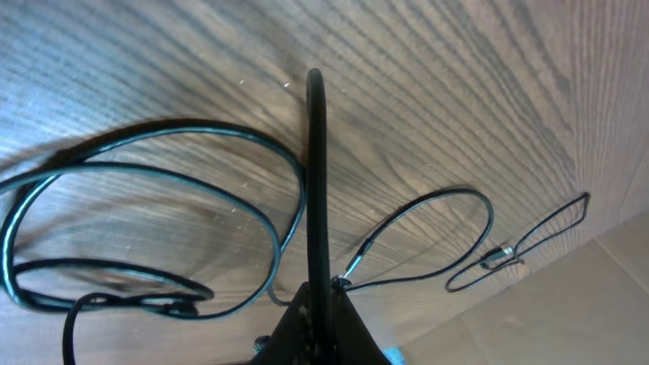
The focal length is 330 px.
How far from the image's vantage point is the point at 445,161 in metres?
0.245

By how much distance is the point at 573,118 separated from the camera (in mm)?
268

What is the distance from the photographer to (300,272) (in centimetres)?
29.9

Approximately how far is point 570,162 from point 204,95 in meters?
0.372

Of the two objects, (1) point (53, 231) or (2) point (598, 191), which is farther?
(2) point (598, 191)

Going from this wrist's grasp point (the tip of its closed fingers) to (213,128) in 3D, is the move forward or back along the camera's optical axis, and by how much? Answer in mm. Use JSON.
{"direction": "forward", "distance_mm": 50}

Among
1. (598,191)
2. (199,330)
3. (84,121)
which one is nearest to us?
(84,121)

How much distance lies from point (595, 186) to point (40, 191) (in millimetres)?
577

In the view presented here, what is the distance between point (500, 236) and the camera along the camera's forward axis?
1.498 ft

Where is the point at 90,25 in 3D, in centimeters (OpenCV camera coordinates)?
(-7.3, -4.9, 10.1)

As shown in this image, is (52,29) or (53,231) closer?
(52,29)

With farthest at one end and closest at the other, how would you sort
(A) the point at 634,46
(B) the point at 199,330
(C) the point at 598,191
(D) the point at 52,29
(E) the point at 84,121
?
(C) the point at 598,191 → (B) the point at 199,330 → (A) the point at 634,46 → (E) the point at 84,121 → (D) the point at 52,29

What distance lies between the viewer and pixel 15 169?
0.128m

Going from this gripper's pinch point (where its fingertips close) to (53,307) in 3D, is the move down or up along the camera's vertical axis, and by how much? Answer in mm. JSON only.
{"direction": "down", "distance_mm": 42}

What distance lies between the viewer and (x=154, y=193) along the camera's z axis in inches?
6.43

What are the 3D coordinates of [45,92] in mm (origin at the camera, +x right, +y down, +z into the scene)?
(-95, -31, 111)

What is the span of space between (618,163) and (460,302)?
19.01 inches

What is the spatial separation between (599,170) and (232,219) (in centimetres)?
44.2

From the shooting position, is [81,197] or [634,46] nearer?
[81,197]

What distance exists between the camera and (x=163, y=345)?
313 millimetres

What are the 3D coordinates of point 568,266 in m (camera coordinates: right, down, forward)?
(0.604, 0.206, 0.810)

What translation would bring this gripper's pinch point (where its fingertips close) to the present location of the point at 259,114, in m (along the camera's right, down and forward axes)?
(-0.029, -0.065, 0.055)

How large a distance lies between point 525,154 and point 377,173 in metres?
0.156

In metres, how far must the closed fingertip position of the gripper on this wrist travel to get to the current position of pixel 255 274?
0.189

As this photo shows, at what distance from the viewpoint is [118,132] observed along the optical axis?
13.1cm

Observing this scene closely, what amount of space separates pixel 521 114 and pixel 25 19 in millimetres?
266

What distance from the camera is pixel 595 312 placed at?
754 millimetres
